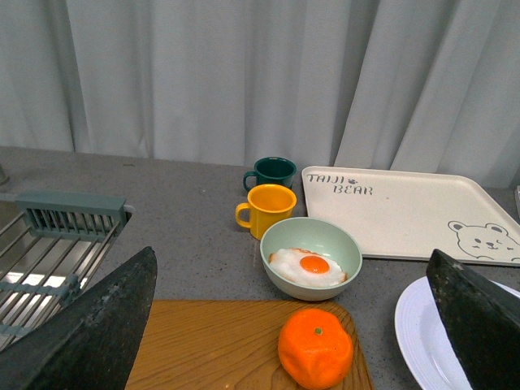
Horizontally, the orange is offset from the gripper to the right.
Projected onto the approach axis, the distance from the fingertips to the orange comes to 12cm.
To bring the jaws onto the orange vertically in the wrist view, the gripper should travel 21cm down.
